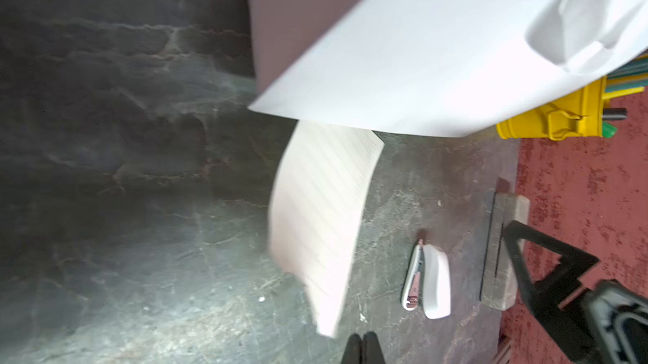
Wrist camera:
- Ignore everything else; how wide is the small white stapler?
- 4.0 centimetres
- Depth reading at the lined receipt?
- 17.8 centimetres
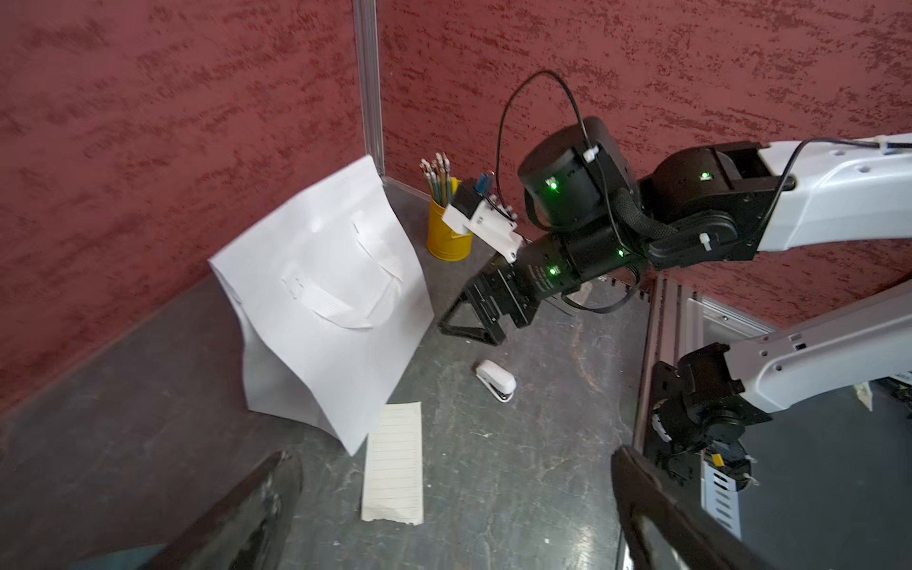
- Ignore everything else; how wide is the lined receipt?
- 7.1 centimetres
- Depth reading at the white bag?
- 34.5 centimetres
